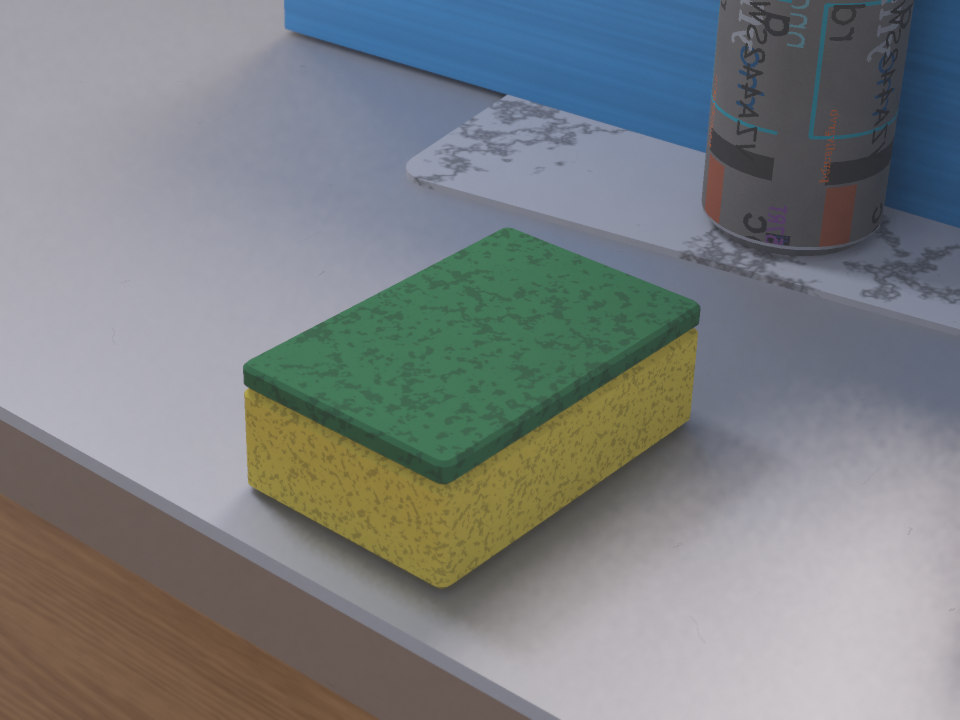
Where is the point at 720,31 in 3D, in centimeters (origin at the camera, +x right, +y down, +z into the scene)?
(6.7, -9.2, 54.1)

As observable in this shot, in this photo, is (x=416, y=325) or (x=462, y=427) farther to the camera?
(x=416, y=325)

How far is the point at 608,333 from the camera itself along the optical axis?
450mm

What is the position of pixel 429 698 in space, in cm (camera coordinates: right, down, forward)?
(-1.1, 7.1, 40.7)

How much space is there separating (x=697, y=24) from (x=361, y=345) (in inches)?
8.16

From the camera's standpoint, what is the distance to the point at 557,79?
0.637m

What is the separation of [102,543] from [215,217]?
13.5 centimetres

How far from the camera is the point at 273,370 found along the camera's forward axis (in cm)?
43.2

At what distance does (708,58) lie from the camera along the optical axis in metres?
0.600

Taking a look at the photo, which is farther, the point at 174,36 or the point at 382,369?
the point at 174,36

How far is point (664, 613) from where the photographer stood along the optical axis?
415 millimetres

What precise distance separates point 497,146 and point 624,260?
0.264ft

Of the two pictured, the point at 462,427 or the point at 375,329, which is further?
the point at 375,329

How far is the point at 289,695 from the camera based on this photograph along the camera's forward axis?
4.580 feet

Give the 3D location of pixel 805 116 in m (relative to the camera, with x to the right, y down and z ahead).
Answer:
(0.089, -0.067, 0.529)

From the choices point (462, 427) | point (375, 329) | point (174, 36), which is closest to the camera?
point (462, 427)

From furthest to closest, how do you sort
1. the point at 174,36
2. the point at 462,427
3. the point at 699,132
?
the point at 174,36 > the point at 699,132 > the point at 462,427

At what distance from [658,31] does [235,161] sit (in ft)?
0.455

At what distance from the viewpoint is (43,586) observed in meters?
1.499

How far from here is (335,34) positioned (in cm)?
68.6

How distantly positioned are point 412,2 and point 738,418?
23.9 cm

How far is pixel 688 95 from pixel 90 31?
0.227 metres

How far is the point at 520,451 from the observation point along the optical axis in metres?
0.421
